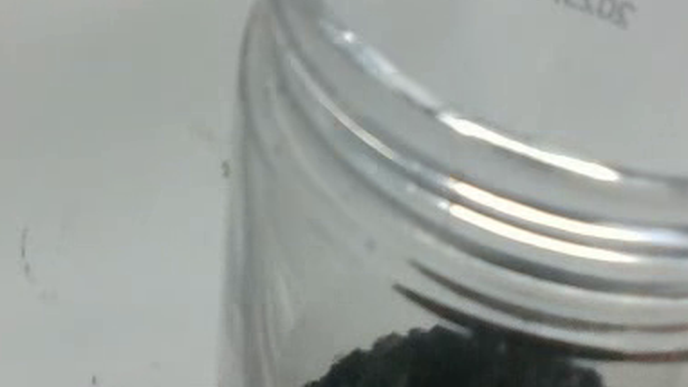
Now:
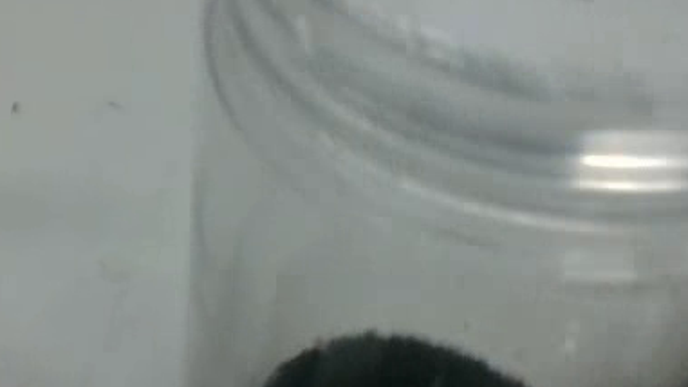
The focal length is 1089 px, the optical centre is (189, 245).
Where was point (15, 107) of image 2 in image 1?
[94, 380]
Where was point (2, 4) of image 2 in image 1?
[75, 298]
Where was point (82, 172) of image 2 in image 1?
out of view
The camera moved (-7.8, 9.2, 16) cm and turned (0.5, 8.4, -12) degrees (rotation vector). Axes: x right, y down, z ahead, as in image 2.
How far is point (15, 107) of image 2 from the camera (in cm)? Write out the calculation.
In image 1: (94, 380)
Lens distortion: small
Without the rotation = (94, 380) rotated by (-0.5, -8.4, 12) degrees = (-97, 353)
Parallax in y = 353 - 107 = 246 px
Pixels from centre = 353 - 245 = 108 px
Depth = (focal length * move down - pixels from centre * move ahead) / parallax = (1089 * 9.2 - 108 * 16) / 246 = (10018.8 - 1728) / 246 = 8290.8 / 246 = 33.7 cm
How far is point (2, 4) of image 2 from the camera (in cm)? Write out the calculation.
In image 1: (75, 298)
Lens distortion: small
Without the rotation = (75, 298) rotated by (-0.5, -8.4, 12) degrees = (-99, 267)
Parallax in y = 267 - 4 = 263 px
Pixels from centre = 267 - 245 = 22 px
Depth = (focal length * move down - pixels from centre * move ahead) / parallax = (1089 * 9.2 - 22 * 16) / 263 = (10018.8 - 352) / 263 = 9666.8 / 263 = 36.8 cm
